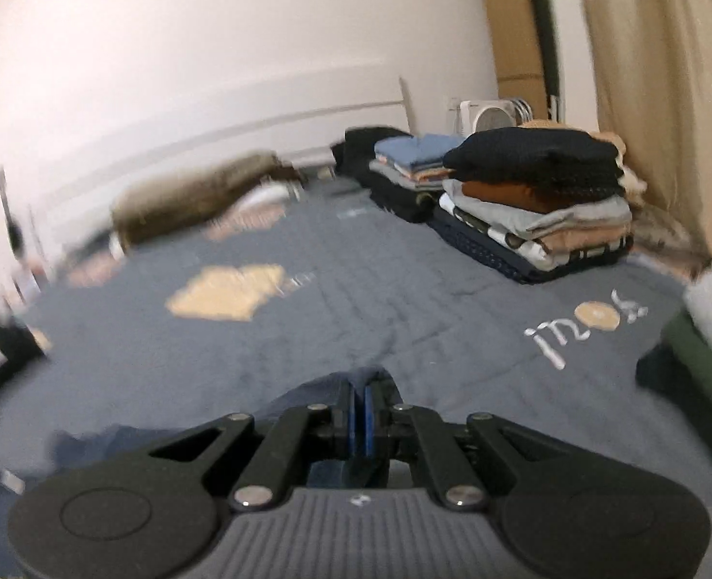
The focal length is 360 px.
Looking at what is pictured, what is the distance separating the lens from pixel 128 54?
106.6 centimetres

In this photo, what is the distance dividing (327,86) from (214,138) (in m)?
0.505

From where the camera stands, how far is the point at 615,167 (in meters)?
0.435

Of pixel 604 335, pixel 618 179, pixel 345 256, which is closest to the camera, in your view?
pixel 604 335

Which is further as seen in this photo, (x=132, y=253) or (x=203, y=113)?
(x=203, y=113)

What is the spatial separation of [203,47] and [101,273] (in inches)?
39.52

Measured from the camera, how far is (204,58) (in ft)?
3.836

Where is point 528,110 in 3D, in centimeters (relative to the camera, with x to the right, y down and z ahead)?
(73.6, -77.7, 127.6)

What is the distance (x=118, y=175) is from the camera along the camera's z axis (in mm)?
1218

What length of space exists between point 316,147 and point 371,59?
478 millimetres

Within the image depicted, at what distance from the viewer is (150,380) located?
1.256 ft

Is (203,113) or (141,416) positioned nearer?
(141,416)

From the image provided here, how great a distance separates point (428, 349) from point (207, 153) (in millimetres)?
1309

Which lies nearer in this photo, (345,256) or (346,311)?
(346,311)

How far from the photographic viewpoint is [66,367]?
1.426 ft

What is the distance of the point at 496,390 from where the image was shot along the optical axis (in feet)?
0.930

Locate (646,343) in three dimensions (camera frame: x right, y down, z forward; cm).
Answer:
(29.9, 5.3, 27.7)

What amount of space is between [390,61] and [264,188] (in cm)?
82.3

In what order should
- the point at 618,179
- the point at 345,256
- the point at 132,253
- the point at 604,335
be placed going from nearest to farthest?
the point at 604,335 < the point at 618,179 < the point at 345,256 < the point at 132,253

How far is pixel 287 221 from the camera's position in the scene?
0.948 meters

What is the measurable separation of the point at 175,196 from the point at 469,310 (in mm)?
1021

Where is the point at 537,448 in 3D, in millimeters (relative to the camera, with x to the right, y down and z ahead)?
(41, 36, 68)

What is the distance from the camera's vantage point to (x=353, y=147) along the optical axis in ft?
4.180
